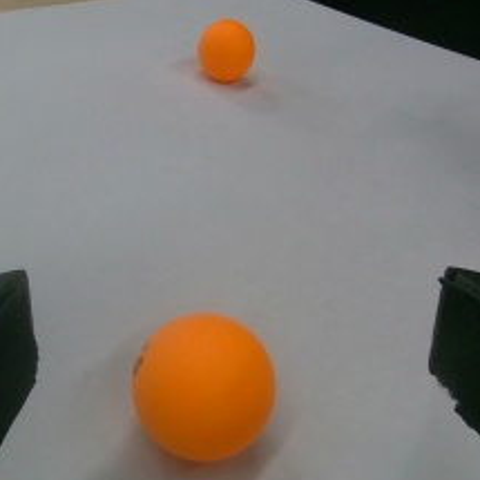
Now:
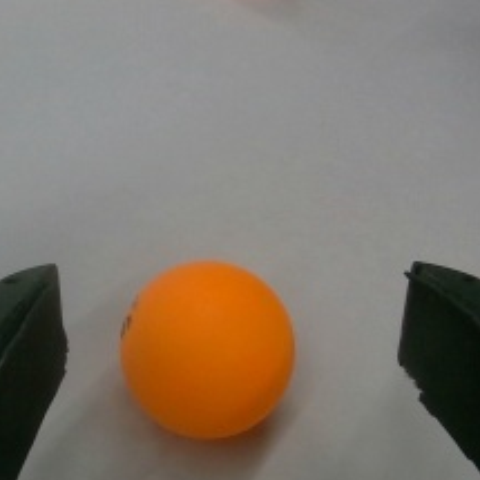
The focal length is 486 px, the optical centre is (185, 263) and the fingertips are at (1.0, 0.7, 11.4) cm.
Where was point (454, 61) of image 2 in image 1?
[413, 145]
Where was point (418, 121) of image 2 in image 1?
[384, 195]
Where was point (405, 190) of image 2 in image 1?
[374, 255]
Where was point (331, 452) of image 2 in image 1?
[313, 478]
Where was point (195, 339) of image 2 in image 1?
[195, 373]
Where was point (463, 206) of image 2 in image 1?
[425, 268]
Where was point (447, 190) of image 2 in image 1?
[411, 255]
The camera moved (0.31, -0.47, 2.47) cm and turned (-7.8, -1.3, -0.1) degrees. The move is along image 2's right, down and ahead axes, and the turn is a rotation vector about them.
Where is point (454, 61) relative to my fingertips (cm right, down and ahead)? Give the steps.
Same point in image 1: (413, 145)
Lens distortion: small
Without the rotation = (413, 145) rotated by (7.8, 1.3, 0.1) degrees = (437, 71)
Disparity in x = 437 - 454 = -17 px
Pixels from centre = 437 - 185 = 252 px
Depth = (focal length * move right - pixels from centre * move ahead) / disparity = (486 * 0.31 - 252 * 2.47) / (-17) = (150.66 - 622.44) / (-17) = -471.78 / (-17) = 27.8 cm
Right of the camera ≈ 15.6 cm
Down from the camera ≈ -11.7 cm
Offset = (right, down, depth) - fingertips = (15.6, -11.7, 27.8) - (1.0, 0.7, 11.4) = (14.6, -12.4, 16.4) cm
Would the fingertips close on that exact spot? no
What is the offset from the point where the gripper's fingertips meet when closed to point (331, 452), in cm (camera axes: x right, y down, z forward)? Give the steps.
Same point in image 1: (313, 478)
Lens distortion: small
Without the rotation = (313, 478) rotated by (7.8, 1.3, 0.1) degrees = (318, 404)
Disparity in y = 404 - 452 = -48 px
Pixels from centre = 404 - 263 = 141 px
Depth = (focal length * move down - pixels from centre * move ahead) / disparity = (486 * (-0.47) - 141 * 2.47) / (-48) = (-228.42 - 348.27) / (-48) = -576.69 / (-48) = 12.0 cm
Right of the camera = (x - centre x) * depth / focal length = (331 - 185) * 12.0 / 486 = 3.6 cm
Down from the camera = (y - centre y) * depth / focal length = (452 - 263) * 12.0 / 486 = 4.7 cm
Offset = (right, down, depth) - fingertips = (3.6, 4.7, 12.0) - (1.0, 0.7, 11.4) = (2.6, 4.0, 0.6) cm
Would the fingertips close on that exact spot? no
